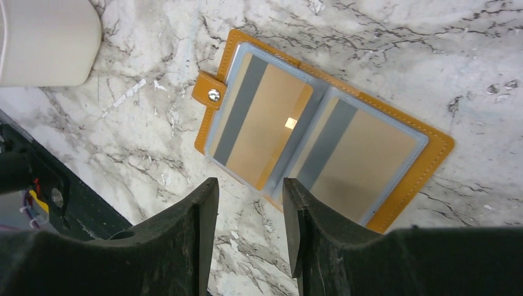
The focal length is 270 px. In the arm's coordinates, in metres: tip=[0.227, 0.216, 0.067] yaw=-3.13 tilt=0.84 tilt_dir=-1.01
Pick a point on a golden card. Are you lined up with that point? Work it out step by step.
Golden card: pixel (266, 132)
Spot straight below the gripper: (284, 166)
Gap right in the image ~ -0.012 m
Gap up in the image ~ 0.023 m
Image right, in the arm's axes = (cos(yaw), sin(yaw)) = (cos(-3.13), sin(-3.13)) = (-1.000, -0.012)
Image up, in the arm's axes = (-sin(yaw), cos(yaw)) = (0.012, -1.000)
Move = gap right * image right + gap up * image up = -0.012 * (-1.000, -0.012) + 0.023 * (0.012, -1.000) = (0.012, -0.023) m
New position = tip + move = (0.227, 0.216) + (0.012, -0.023) = (0.239, 0.193) m
Length of the move = sqrt(0.012**2 + (-0.023)**2) = 0.026 m
Lined up (within 0.02 m)? 0.026 >= 0.02, so no
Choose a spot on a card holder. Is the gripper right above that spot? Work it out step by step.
Card holder: pixel (432, 161)
Spot straight below the gripper: (284, 166)
Gap right in the image ~ 0.087 m
Gap up in the image ~ 0.011 m
Image right, in the arm's axes = (cos(yaw), sin(yaw)) = (cos(-3.13), sin(-3.13)) = (-1.000, -0.012)
Image up, in the arm's axes = (-sin(yaw), cos(yaw)) = (0.012, -1.000)
Move = gap right * image right + gap up * image up = 0.087 * (-1.000, -0.012) + 0.011 * (0.012, -1.000) = (-0.087, -0.012) m
New position = tip + move = (0.227, 0.216) + (-0.087, -0.012) = (0.140, 0.204) m
Length of the move = sqrt((-0.087)**2 + (-0.012)**2) = 0.088 m
Lined up (within 0.02 m)? 0.088 >= 0.02, so no
